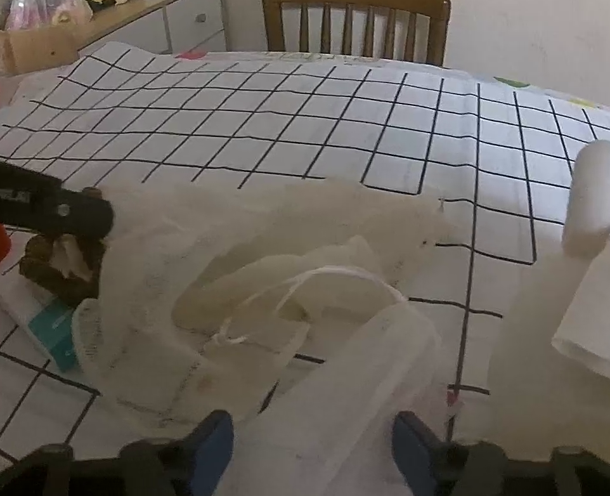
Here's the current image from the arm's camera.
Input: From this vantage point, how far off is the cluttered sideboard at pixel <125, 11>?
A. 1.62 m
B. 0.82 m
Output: B. 0.82 m
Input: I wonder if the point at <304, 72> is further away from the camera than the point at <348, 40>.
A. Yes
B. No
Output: B. No
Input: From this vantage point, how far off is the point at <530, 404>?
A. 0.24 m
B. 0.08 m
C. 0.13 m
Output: C. 0.13 m
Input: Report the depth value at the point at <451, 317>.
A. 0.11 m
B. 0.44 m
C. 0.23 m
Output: C. 0.23 m
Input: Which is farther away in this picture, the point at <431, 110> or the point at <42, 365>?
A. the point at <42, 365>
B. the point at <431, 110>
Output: B. the point at <431, 110>
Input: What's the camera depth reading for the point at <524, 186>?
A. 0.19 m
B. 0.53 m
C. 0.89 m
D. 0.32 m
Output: D. 0.32 m
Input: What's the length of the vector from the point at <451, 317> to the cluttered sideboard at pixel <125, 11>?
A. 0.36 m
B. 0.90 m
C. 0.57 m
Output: B. 0.90 m
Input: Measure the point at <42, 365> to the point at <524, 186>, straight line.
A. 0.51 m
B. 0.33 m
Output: B. 0.33 m
